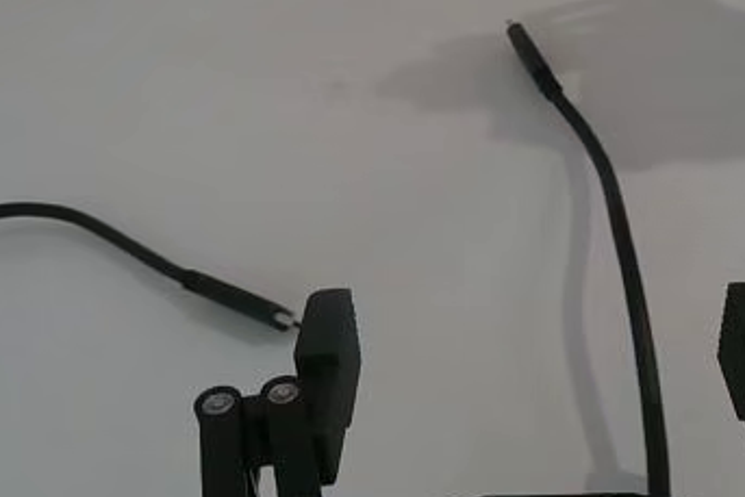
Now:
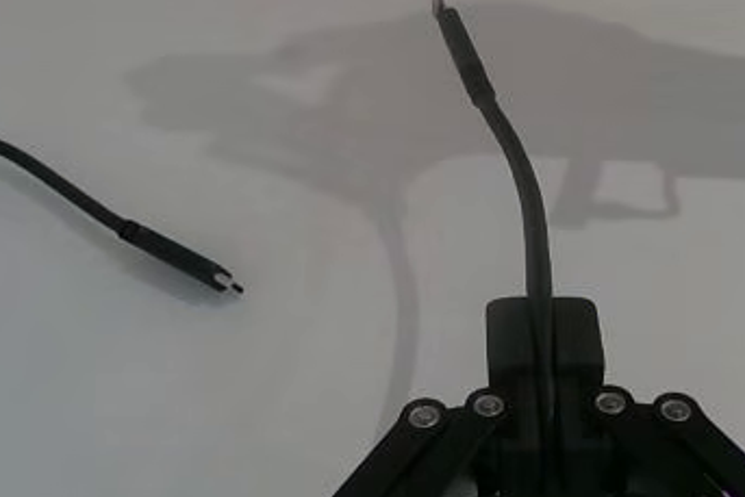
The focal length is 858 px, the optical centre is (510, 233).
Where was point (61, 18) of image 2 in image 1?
[120, 78]
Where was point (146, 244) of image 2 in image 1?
[208, 291]
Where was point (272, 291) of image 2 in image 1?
hidden
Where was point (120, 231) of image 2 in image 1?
[183, 281]
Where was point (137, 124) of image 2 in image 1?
[195, 174]
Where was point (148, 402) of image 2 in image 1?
hidden
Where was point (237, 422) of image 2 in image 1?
hidden
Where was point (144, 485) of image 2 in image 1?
out of view
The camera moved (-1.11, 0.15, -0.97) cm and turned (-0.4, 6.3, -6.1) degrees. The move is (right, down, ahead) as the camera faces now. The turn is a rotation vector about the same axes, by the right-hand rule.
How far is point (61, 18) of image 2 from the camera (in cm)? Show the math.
In image 1: (120, 78)
Lens distortion: small
Corrected for the turn = (120, 78) rotated by (0.4, -6.3, 6.1) degrees = (20, 14)
Disparity in x = 20 - 61 = -41 px
Pixels from centre = 20 - 510 = -490 px
Depth = (focal length · move right - pixels from centre · move ahead) / disparity = (858 · (-1.11) - (-490) · (-0.97)) / (-41) = (-952.38 - 475.3) / (-41) = -1427.68 / (-41) = 34.8 cm
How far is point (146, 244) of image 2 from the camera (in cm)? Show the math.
In image 1: (208, 291)
Lens distortion: small
Corrected for the turn = (208, 291) rotated by (0.4, -6.3, 6.1) degrees = (93, 248)
Disparity in x = 93 - 146 = -53 px
Pixels from centre = 93 - 510 = -417 px
Depth = (focal length · move right - pixels from centre · move ahead) / disparity = (858 · (-1.11) - (-417) · (-0.97)) / (-53) = (-952.38 - 404.49) / (-53) = -1356.87 / (-53) = 25.6 cm
